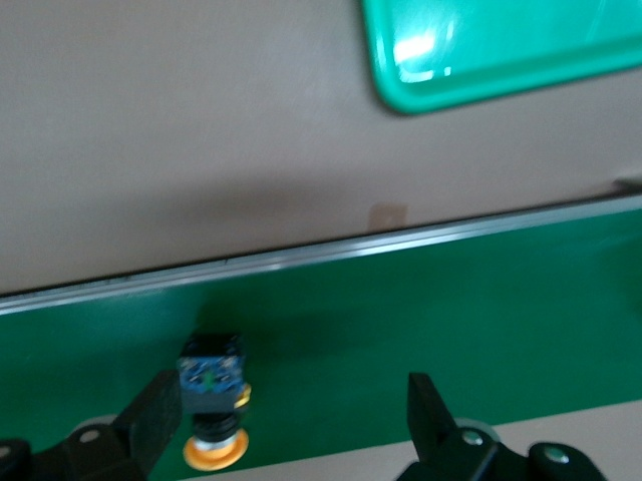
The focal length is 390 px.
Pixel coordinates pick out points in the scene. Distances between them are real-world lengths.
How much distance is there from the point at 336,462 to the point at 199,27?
38.6cm

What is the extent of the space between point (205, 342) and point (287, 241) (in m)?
0.102

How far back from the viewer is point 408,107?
0.262m

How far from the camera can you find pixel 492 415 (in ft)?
0.910

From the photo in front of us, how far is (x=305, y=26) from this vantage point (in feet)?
0.868

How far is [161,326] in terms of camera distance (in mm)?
244

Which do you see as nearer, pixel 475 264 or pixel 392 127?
pixel 475 264

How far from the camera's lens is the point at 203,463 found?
247 mm

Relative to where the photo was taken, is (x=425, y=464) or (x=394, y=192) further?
(x=394, y=192)

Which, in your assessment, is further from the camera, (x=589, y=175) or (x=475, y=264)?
(x=589, y=175)

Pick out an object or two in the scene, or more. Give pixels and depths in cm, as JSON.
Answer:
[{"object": "button", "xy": [211, 398], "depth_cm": 23.3}]

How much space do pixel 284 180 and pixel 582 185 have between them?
237 mm

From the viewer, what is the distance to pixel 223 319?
0.805 feet

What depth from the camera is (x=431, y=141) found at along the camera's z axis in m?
0.291

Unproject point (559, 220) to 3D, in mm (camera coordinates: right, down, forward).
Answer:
(149, -13, 243)

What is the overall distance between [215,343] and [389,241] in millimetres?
126

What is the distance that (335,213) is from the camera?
30.3 centimetres

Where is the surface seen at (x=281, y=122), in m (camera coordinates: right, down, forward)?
(-0.031, -0.087, 0.281)
